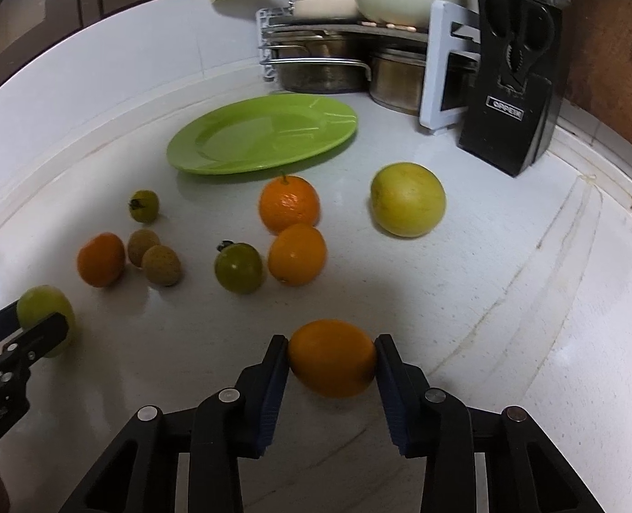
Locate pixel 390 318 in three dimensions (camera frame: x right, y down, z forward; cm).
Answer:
(4.0, 3.3, 14.7)

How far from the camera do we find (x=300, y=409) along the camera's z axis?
0.385 feet

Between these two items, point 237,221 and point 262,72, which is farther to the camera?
point 262,72

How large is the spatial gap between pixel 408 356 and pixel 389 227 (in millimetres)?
81

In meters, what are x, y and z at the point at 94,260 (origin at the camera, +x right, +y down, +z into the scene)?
(-0.153, 0.001, 0.151)

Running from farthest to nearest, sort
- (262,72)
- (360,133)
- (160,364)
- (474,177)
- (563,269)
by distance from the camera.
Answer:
1. (262,72)
2. (360,133)
3. (474,177)
4. (563,269)
5. (160,364)

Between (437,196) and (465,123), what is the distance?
176 mm

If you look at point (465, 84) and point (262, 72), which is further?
point (262, 72)

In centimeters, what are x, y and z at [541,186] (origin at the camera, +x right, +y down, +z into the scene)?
(24.7, -8.0, 23.2)

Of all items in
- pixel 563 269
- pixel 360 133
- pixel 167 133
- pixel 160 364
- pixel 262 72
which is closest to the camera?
pixel 160 364

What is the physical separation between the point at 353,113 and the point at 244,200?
0.170 meters

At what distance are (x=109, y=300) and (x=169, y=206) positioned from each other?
0.102m

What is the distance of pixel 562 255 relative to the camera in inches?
6.58

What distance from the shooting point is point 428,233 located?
0.188 m

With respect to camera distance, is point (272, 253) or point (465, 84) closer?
point (272, 253)

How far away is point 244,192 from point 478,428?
0.749ft

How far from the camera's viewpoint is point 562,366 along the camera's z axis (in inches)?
4.37

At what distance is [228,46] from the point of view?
43.0 cm

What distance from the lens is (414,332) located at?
0.459 feet

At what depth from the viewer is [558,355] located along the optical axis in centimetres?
11.6

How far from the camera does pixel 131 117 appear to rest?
0.398 meters

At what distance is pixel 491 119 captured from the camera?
0.749 feet

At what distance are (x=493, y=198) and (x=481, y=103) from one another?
11.2cm
